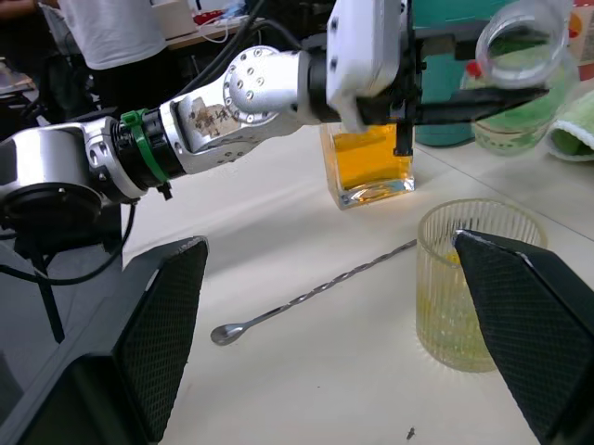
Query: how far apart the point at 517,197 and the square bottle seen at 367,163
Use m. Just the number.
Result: 0.155
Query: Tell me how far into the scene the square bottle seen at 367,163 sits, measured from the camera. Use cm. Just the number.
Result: 37.8
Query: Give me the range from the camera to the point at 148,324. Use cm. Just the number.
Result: 6.5
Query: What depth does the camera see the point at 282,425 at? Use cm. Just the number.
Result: 22.7
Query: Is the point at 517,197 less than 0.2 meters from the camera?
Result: no
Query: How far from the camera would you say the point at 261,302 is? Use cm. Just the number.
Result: 31.1
